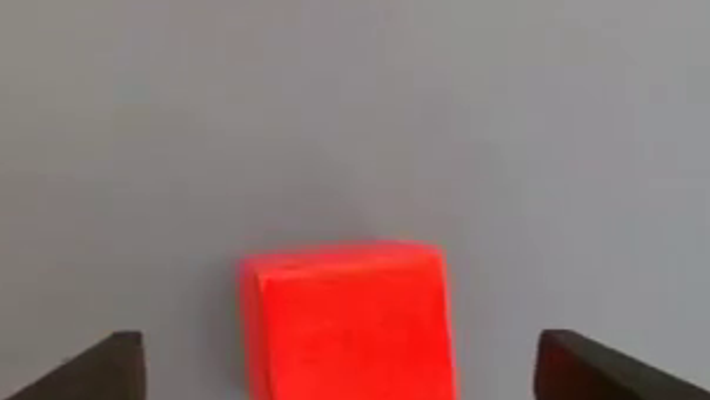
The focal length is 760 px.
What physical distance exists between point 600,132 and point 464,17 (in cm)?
3.7

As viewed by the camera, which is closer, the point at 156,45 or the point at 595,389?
the point at 595,389

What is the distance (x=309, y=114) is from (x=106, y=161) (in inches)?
1.52

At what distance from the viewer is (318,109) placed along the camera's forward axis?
14.5 cm

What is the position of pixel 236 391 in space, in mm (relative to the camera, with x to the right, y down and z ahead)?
(-22, 36, 140)

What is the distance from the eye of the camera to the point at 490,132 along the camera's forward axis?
15.5 cm

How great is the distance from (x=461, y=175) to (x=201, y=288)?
0.055 metres

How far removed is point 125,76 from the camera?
13.6 centimetres

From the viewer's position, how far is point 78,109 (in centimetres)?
13.3

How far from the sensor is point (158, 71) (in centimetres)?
13.7

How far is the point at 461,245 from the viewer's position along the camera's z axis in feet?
0.501

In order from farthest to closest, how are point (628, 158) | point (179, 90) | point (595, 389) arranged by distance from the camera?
point (628, 158)
point (179, 90)
point (595, 389)

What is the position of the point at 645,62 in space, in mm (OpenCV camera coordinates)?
(58, -28, 164)

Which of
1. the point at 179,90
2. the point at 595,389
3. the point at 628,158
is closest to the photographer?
the point at 595,389

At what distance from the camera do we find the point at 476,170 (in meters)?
0.154

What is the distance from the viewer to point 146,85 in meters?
0.137

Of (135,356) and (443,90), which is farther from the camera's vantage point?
(443,90)

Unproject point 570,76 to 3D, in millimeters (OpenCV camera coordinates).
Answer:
(42, -25, 159)

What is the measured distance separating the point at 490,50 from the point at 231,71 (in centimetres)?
5.1

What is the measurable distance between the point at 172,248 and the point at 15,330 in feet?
0.104

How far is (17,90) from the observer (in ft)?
0.428

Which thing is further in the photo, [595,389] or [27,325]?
[27,325]

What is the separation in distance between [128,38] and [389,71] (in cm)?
4.9
